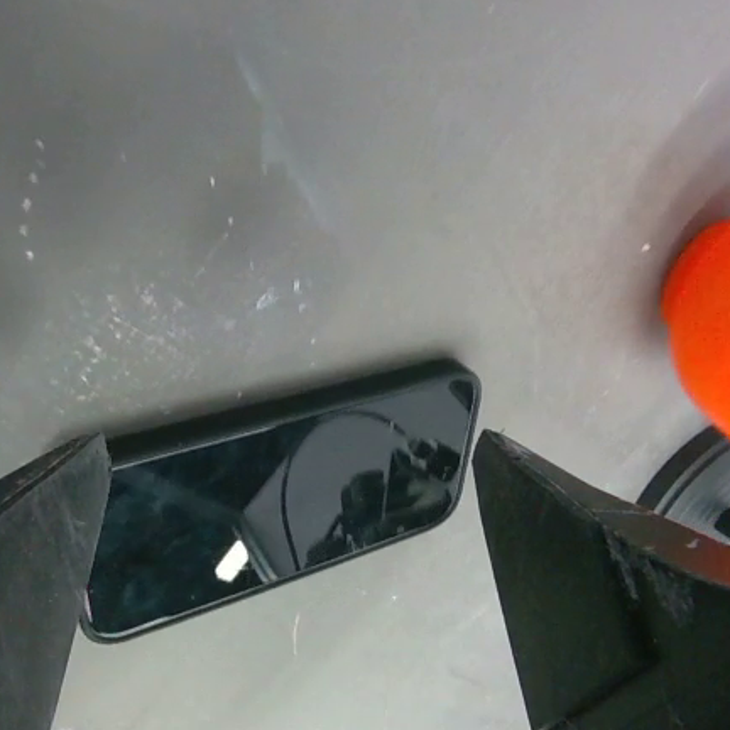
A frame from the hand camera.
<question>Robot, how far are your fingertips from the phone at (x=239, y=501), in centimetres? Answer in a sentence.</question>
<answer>Distance is 7.1 cm.</answer>
